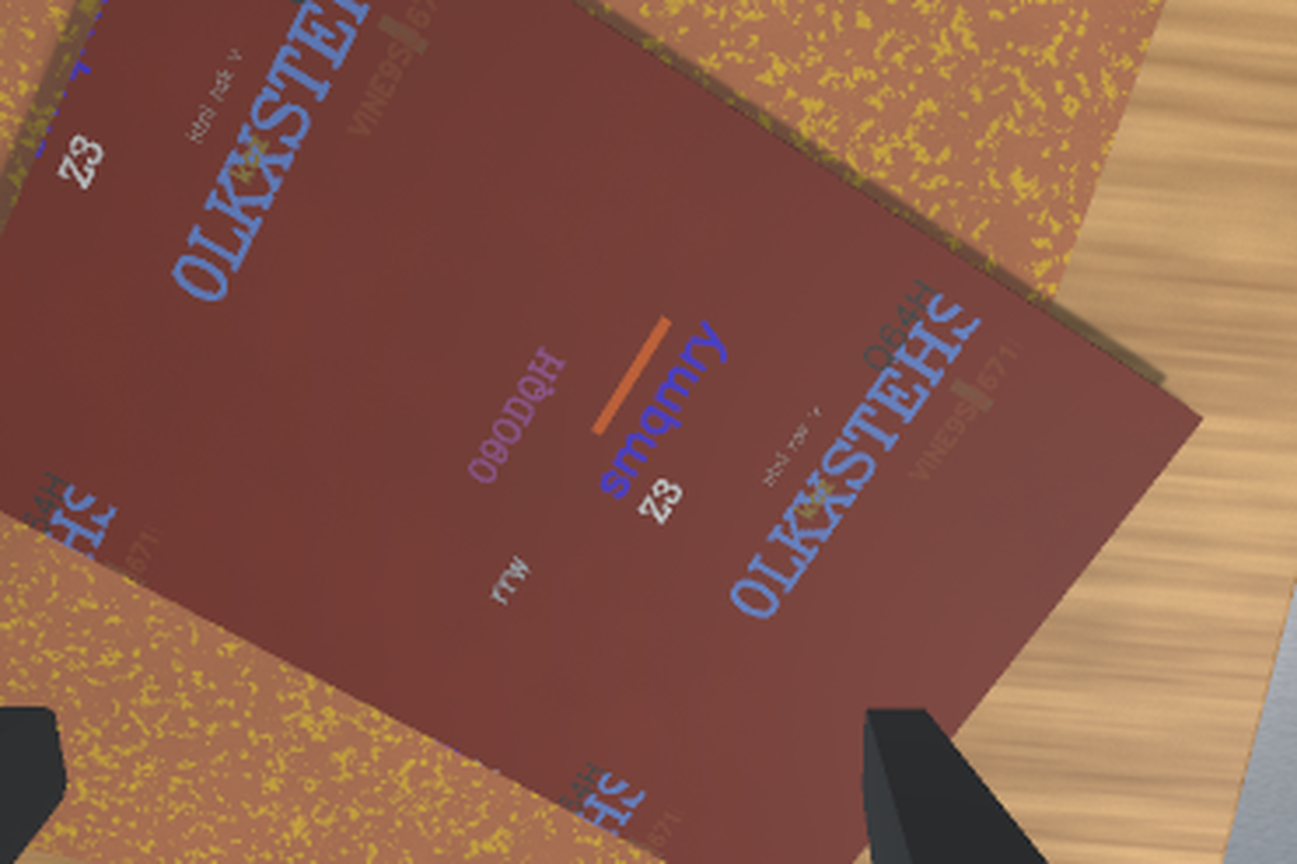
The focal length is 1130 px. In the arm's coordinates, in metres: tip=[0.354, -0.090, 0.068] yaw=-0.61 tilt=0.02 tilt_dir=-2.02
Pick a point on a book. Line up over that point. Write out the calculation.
Book: pixel (519, 372)
Spot straight below the gripper: (594, 424)
Offset right in the image ≈ -0.015 m
Offset up in the image ≈ 0.011 m
Image right, in the arm's axes = (cos(yaw), sin(yaw)) = (cos(-0.61), sin(-0.61)) = (0.820, -0.573)
Image up, in the arm's axes = (-sin(yaw), cos(yaw)) = (0.573, 0.820)
Move = offset right × image right + offset up × image up = -0.015 × (0.820, -0.573) + 0.011 × (0.573, 0.820) = (-0.006, 0.018) m
New position = tip + move = (0.354, -0.090) + (-0.006, 0.018) = (0.348, -0.072) m
Distance to move = √((-0.006)² + 0.018²) = 0.019 m
Lined up to begin with (within 0.02 m)? 0.019 < 0.02, so yes
